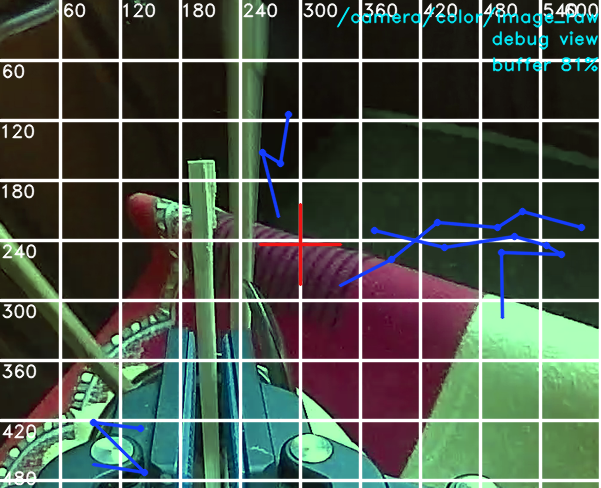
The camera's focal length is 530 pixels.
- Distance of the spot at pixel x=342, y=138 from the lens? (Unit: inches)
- 47.5 in.
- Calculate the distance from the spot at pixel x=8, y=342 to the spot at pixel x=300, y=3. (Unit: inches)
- 32.5 in.
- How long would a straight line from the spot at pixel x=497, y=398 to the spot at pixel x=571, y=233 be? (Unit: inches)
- 29.7 in.
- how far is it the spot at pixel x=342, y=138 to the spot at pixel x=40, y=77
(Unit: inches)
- 28.7 in.
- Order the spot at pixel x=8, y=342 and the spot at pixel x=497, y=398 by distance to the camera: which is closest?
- The spot at pixel x=497, y=398.
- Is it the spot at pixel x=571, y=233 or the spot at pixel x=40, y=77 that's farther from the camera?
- The spot at pixel x=571, y=233.
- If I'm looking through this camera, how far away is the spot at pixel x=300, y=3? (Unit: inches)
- 38.8 in.
